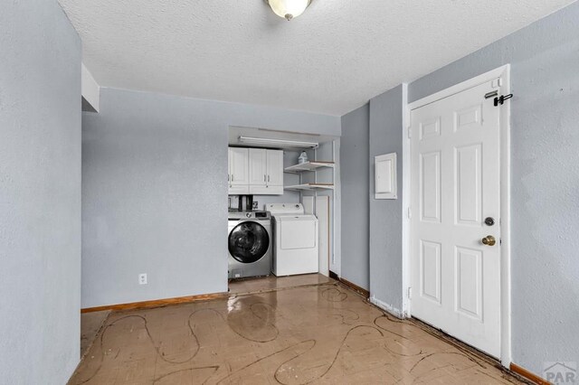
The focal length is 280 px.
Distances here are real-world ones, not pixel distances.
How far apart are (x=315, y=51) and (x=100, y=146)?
2319 millimetres

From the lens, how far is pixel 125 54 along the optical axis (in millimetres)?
2166

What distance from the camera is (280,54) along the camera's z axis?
7.09 feet

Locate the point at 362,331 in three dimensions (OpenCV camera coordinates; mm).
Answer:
(629, 1199, 2414)

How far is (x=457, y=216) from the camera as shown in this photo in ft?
7.32

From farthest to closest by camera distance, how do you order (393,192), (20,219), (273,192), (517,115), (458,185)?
(273,192), (393,192), (458,185), (517,115), (20,219)

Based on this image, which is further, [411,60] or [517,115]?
[411,60]

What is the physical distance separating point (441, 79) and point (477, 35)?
0.48m

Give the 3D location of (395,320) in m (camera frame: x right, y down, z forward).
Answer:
(1.00, 1.20, 2.63)

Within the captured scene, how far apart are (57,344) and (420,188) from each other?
284cm

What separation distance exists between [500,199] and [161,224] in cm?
305

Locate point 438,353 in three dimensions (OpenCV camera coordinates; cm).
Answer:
(110, 119, 206)

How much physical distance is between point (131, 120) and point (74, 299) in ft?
6.10

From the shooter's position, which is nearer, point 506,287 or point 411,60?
point 506,287

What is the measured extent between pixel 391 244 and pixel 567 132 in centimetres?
160

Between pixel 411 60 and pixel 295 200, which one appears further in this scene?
pixel 295 200

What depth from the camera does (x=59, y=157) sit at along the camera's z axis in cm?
157

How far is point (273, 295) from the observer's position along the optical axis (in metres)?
3.30

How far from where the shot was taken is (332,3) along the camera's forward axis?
1.56 meters

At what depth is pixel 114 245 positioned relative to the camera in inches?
112

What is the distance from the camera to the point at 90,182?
279cm

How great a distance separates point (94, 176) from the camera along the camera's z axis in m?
2.81

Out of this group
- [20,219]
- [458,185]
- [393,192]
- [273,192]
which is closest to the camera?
[20,219]
